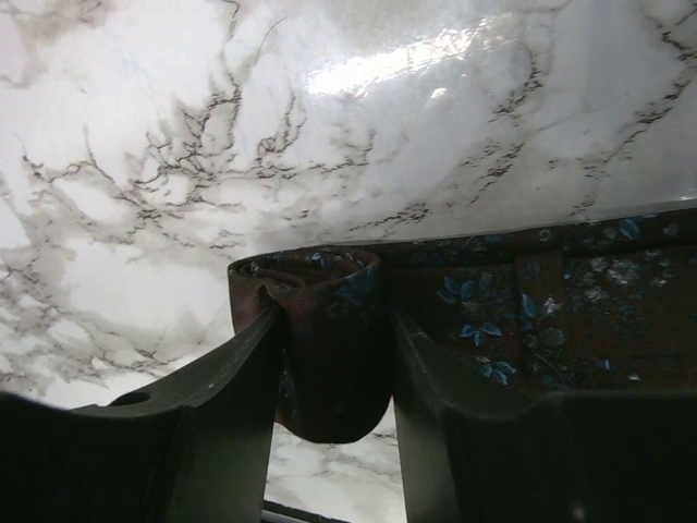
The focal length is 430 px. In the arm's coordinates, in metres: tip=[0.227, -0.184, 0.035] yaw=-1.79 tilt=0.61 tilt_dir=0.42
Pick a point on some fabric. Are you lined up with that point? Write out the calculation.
Fabric: pixel (586, 305)
Going straight down, the gripper lands at: (333, 320)
Error right in the picture ≈ 0.078 m
Error up in the picture ≈ 0.015 m
Picture right, in the arm's axes = (cos(yaw), sin(yaw)) = (cos(-1.79), sin(-1.79)) = (-0.217, -0.976)
Picture up, in the arm's axes = (-sin(yaw), cos(yaw)) = (0.976, -0.217)
Move = error right × picture right + error up × picture up = 0.078 × (-0.217, -0.976) + 0.015 × (0.976, -0.217) = (-0.002, -0.079) m
Goal = tip + move = (0.227, -0.184) + (-0.002, -0.079) = (0.225, -0.263) m
Length of the move = √((-0.002)² + (-0.079)²) = 0.079 m
Lined up (within 0.02 m)? 0.079 ≥ 0.02, so no
